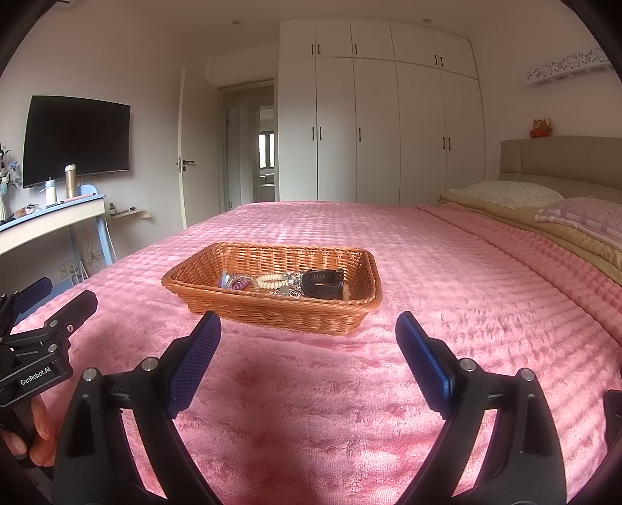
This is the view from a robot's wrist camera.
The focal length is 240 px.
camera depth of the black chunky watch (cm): 35.0
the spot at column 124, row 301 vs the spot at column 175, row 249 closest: spot at column 124, row 301
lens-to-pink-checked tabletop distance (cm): Not found
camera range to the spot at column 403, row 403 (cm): 17.4
